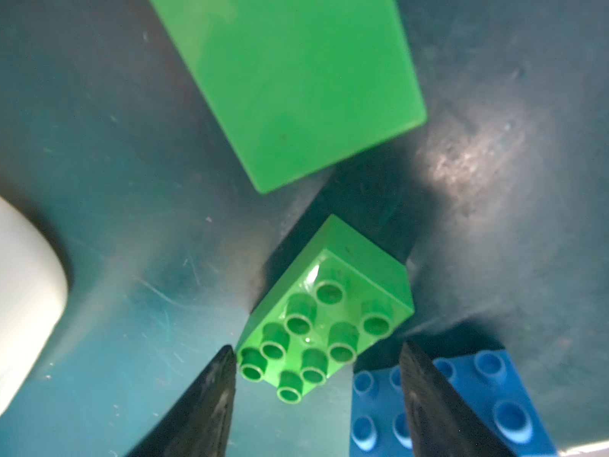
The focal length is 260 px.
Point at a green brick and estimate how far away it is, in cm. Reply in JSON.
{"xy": [338, 302], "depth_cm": 7.6}
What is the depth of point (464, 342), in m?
0.100
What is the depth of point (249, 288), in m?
0.107
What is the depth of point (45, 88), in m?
0.084
